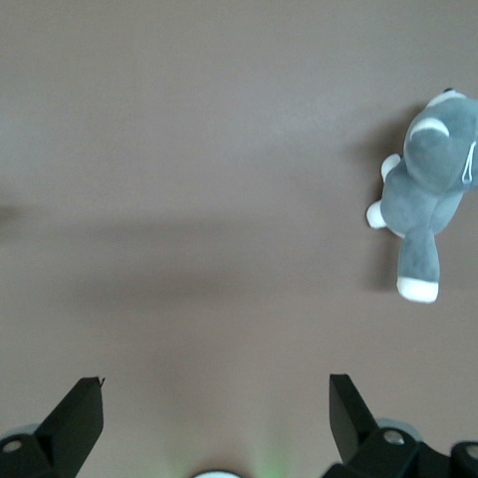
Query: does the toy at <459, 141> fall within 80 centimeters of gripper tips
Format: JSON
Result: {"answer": true}
